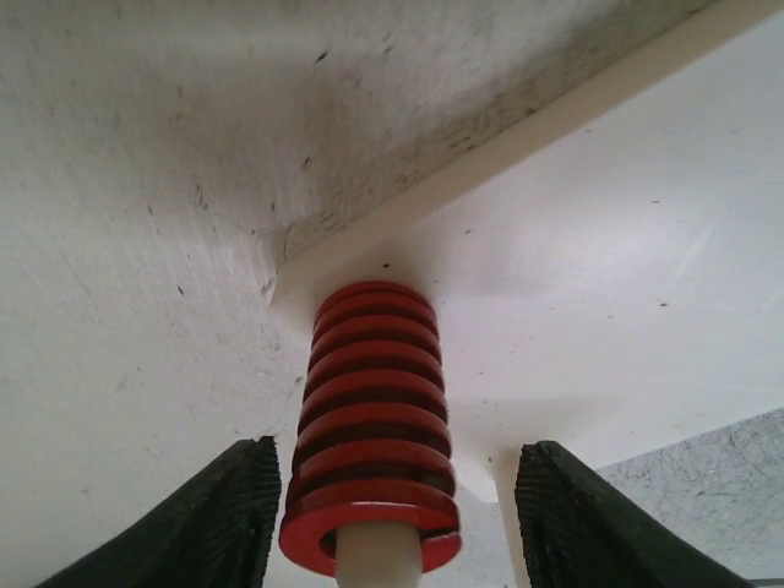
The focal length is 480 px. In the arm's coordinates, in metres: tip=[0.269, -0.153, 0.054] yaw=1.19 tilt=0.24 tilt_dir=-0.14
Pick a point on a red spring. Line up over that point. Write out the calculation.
Red spring: pixel (374, 446)
Where the gripper would land: (393, 312)
Gap right in the image ≈ -0.005 m
Gap up in the image ≈ 0.020 m (as if seen from straight overhead; perspective puts the point's pixel below the landing spot)
Image right, in the arm's axes = (cos(yaw), sin(yaw)) = (cos(1.19), sin(1.19)) = (0.372, 0.928)
Image up, in the arm's axes = (-sin(yaw), cos(yaw)) = (-0.928, 0.372)
Move = gap right × image right + gap up × image up = -0.005 × (0.372, 0.928) + 0.020 × (-0.928, 0.372) = (-0.020, 0.003) m
New position = tip + move = (0.269, -0.153) + (-0.020, 0.003) = (0.249, -0.150) m
Distance to move = √((-0.020)² + 0.003²) = 0.02022 m
Lined up before moving (within 0.02 m)? 0.02022 ≥ 0.02, so no
